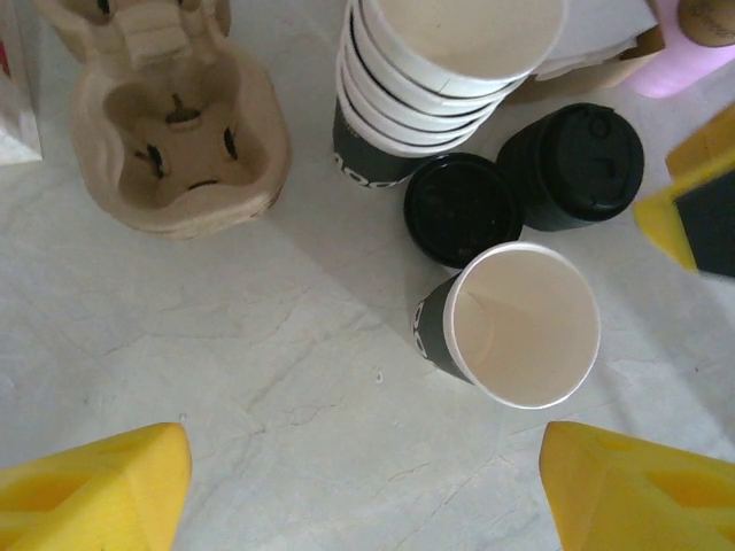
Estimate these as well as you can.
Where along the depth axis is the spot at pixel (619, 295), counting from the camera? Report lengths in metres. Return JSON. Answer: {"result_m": 0.38}
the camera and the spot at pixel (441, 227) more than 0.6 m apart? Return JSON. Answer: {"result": false}
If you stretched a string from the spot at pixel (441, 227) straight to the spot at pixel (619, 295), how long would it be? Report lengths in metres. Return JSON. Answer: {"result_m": 0.17}
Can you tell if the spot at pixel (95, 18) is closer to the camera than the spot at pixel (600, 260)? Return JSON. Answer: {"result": true}
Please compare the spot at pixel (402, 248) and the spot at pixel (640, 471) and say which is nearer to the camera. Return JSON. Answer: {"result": "spot at pixel (640, 471)"}
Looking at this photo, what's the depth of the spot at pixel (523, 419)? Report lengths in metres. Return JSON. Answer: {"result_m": 0.35}
